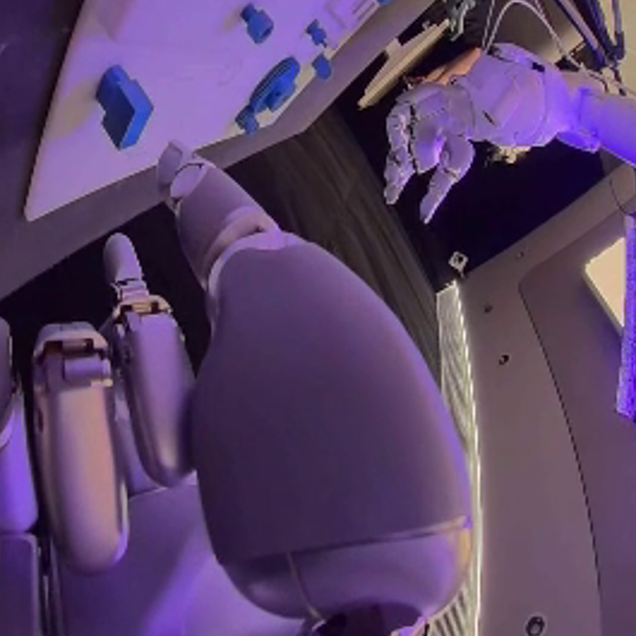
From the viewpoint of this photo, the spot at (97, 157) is 0.16 m away.
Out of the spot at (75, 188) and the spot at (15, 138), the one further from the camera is the spot at (75, 188).
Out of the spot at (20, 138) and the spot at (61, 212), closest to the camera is the spot at (20, 138).
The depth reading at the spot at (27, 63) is 0.07 m.
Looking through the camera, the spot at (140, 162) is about 0.21 m away.
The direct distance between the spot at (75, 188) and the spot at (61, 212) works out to 0.03 m.
